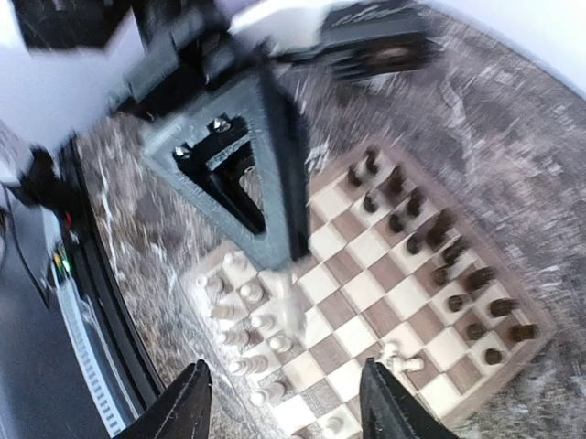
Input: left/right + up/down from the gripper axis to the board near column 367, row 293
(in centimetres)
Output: right: 7.6 cm / down: 9.3 cm
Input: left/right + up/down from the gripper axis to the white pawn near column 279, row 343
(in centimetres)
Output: left: 0.5 cm / down: 13.9 cm
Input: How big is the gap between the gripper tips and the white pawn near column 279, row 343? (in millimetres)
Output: 198 mm
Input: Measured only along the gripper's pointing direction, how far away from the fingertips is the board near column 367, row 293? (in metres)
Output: 0.160 m
